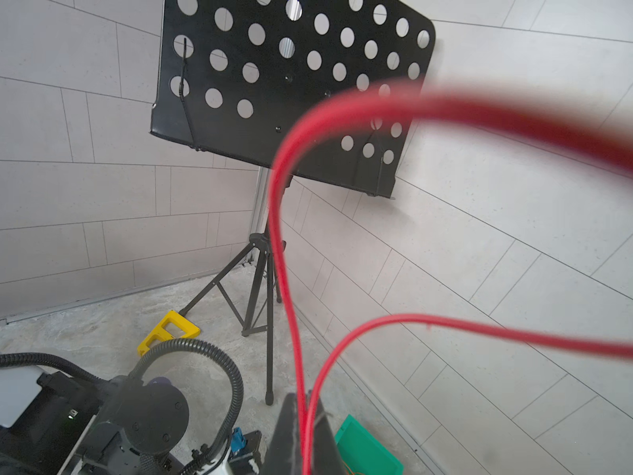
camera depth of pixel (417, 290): 0.58m
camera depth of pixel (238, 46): 0.36m
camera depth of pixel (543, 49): 0.40m
